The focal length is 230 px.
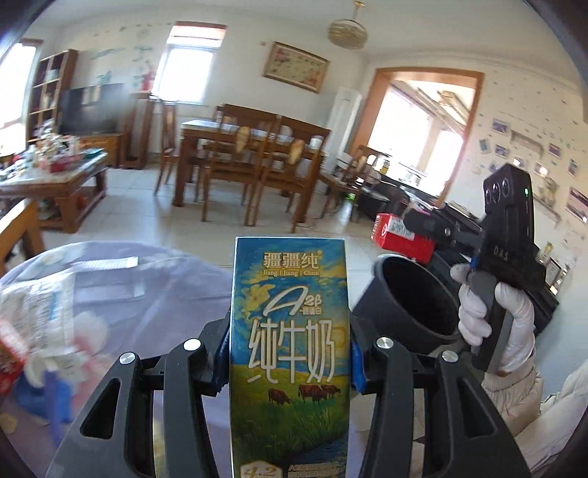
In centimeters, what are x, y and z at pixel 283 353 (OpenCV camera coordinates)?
(-0.2, 4.1, 8.0)

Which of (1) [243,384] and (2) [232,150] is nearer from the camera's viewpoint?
(1) [243,384]

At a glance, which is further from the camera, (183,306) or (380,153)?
(380,153)

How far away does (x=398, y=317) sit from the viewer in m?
0.350

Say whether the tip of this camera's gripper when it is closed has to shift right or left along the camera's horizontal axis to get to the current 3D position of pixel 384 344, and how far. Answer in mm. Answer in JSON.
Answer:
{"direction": "right", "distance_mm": 35}

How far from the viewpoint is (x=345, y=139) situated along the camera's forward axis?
3.221 meters

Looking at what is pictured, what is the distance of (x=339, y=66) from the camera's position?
9.067ft

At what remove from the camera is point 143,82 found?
1865mm

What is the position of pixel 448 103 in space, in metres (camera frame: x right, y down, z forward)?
(2.764, -2.478, 2.617)

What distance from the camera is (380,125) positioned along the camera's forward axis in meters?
3.383

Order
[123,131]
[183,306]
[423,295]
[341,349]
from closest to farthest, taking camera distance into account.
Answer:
[341,349] → [183,306] → [423,295] → [123,131]

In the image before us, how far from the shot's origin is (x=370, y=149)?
2593 millimetres

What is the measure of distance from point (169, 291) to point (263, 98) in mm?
3413

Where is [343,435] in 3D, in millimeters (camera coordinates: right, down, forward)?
(21, 75, 65)

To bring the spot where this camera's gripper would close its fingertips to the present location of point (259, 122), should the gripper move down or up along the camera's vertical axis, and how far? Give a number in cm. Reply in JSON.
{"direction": "up", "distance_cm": 94.4}

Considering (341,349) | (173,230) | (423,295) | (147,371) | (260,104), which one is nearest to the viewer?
(147,371)

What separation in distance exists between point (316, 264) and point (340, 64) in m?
4.054

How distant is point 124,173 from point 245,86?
204.9cm

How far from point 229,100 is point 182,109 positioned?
0.702 metres

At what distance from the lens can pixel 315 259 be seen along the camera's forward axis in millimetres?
97

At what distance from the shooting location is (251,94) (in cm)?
275.0

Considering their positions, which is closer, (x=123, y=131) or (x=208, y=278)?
(x=208, y=278)

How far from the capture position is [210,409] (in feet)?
0.516

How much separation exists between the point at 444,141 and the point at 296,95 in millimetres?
3098

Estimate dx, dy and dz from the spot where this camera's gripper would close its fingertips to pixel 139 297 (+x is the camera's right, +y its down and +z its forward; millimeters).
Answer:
(-184, 28, 101)

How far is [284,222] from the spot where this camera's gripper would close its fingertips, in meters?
2.105

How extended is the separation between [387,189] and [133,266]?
3.179 meters
